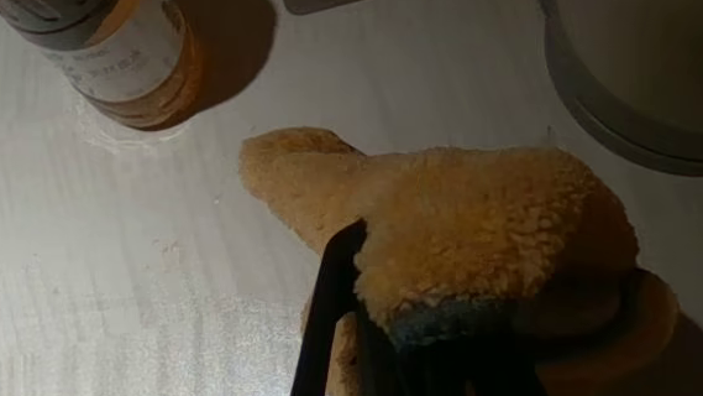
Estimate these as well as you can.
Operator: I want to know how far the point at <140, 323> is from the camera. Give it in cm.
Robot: From the lens, the point at <140, 323> is about 39.6 cm away.
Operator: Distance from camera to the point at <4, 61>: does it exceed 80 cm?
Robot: nope
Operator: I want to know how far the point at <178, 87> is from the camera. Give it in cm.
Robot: The point at <178, 87> lies at roughly 40.6 cm from the camera.
